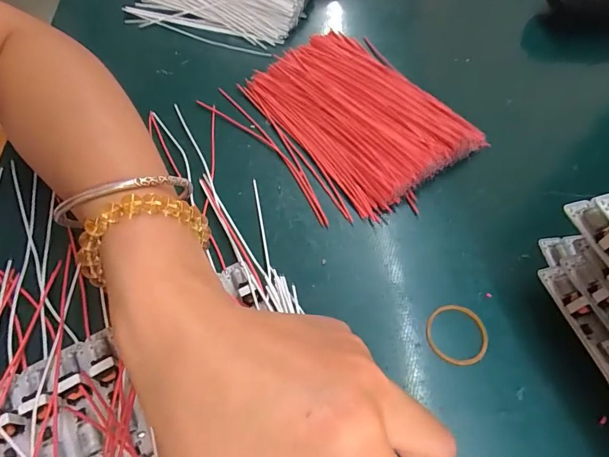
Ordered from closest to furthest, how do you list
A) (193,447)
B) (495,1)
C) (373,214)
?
(193,447)
(373,214)
(495,1)

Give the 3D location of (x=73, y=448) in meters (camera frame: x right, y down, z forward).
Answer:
(-0.102, 0.097, 0.175)

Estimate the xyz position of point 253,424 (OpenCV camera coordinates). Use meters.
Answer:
(-0.015, 0.057, 0.116)

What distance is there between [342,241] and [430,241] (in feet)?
0.172

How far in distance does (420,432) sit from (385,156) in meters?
0.164

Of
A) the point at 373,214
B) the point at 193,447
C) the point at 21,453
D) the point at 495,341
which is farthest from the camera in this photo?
the point at 373,214

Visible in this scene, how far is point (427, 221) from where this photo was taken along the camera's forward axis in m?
0.243

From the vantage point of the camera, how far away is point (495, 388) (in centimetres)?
19.1

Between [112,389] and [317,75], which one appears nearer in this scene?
[112,389]

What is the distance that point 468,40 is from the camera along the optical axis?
1.576 feet

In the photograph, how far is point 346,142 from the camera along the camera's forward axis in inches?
10.42

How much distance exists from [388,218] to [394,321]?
0.067 metres

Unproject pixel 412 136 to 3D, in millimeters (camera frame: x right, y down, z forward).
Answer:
(70, -59, 254)

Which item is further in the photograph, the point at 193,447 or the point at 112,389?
the point at 112,389

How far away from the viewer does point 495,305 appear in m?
0.213

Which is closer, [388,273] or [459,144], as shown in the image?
[388,273]

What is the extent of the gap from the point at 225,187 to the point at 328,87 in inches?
4.08

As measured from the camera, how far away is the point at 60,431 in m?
0.175

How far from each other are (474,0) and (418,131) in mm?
265

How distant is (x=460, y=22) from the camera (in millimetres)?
449

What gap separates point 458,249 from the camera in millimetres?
233

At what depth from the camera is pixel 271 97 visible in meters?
0.293

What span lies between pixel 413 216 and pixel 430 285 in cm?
4.7
